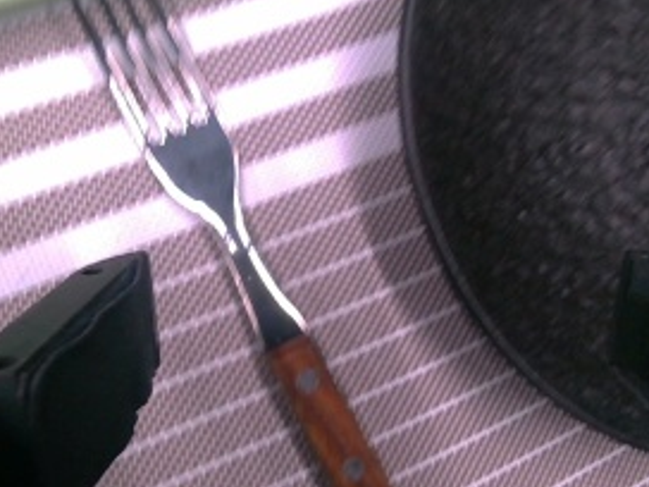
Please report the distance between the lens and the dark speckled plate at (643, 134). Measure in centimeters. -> 15.7cm.
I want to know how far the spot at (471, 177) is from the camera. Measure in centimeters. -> 13.9cm.
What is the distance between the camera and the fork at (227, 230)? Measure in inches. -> 5.7in.
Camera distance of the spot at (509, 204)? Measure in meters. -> 0.144m.
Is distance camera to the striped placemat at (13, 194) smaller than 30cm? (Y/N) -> Y.
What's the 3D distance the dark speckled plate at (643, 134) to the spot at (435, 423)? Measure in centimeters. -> 10.9cm.
